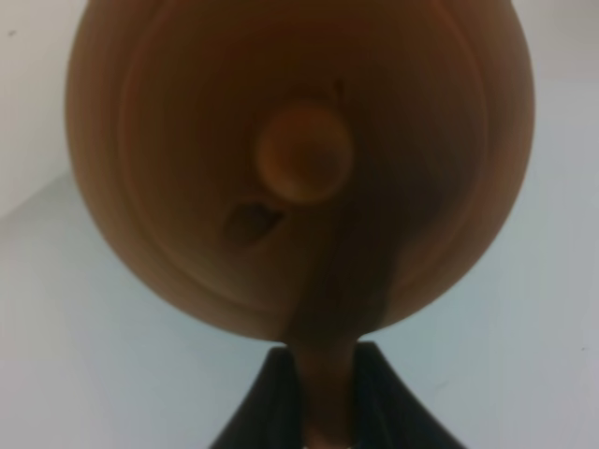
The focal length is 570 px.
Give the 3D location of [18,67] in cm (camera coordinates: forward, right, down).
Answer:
(28.7, -14.1, -7.9)

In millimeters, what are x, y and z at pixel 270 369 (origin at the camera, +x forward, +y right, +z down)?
(106, -6, 27)

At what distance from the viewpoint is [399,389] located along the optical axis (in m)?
0.096

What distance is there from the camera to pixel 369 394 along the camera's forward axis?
9.5cm

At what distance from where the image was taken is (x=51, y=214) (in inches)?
12.03

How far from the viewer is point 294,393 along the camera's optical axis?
0.324 ft

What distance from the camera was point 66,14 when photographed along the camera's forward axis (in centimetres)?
27.6

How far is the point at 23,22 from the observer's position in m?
0.269

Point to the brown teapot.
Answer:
(299, 168)

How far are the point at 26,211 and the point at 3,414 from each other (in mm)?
123

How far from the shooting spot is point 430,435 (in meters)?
0.081

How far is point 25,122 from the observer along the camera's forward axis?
29.7cm
